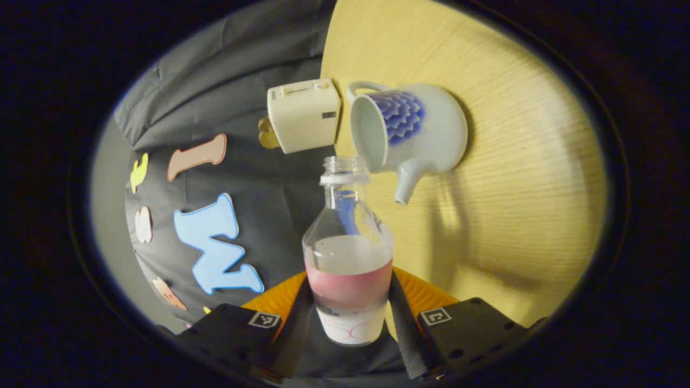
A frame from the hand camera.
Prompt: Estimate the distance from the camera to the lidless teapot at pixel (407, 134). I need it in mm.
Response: 90

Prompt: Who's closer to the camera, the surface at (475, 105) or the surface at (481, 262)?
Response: surface at (475, 105)

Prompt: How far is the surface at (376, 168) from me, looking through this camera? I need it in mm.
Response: 125

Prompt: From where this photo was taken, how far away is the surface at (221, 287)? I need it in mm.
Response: 416

